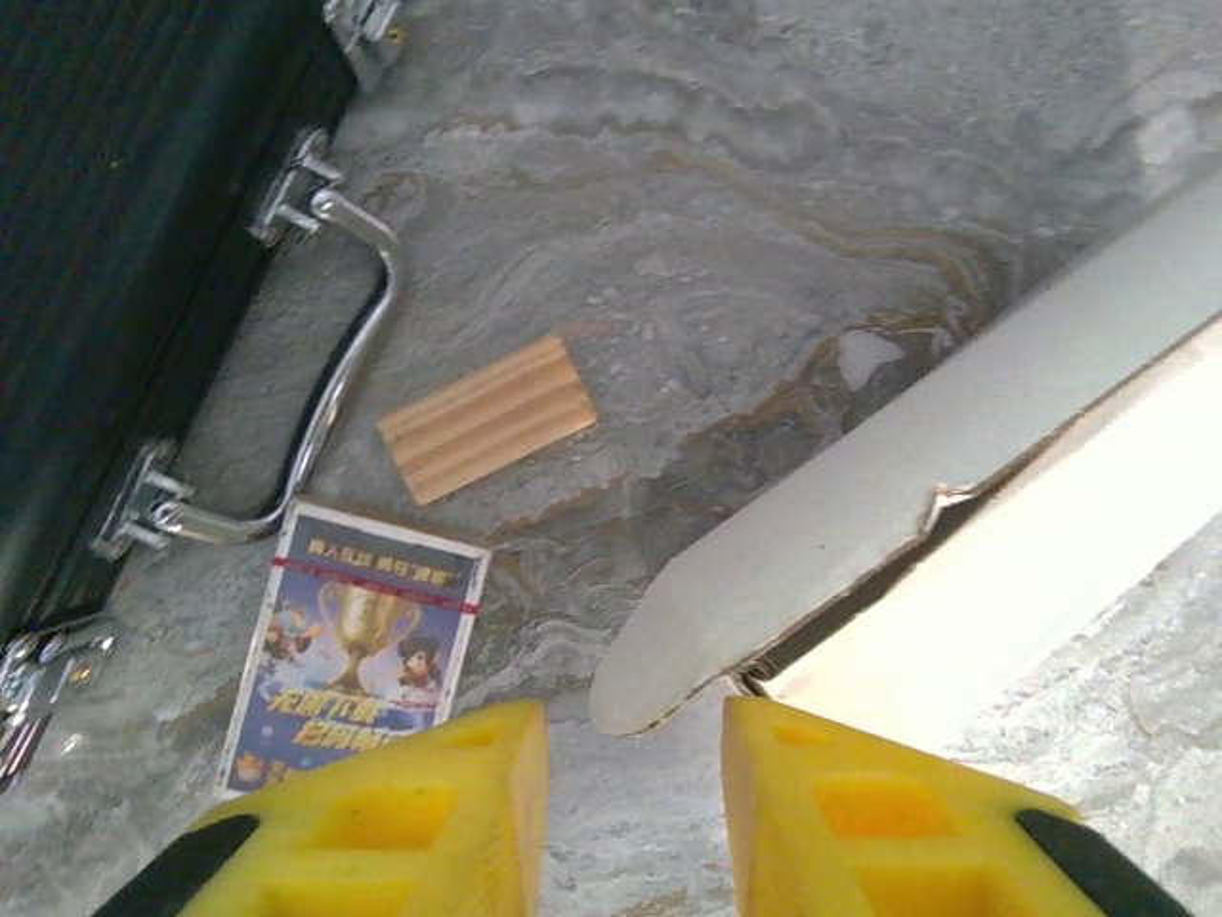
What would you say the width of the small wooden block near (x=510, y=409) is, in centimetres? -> 2.9
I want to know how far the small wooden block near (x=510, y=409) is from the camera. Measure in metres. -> 0.224
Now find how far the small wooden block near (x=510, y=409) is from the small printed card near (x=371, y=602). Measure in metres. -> 0.069
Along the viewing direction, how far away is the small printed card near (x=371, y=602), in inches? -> 8.5
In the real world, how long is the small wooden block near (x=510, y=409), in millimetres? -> 59
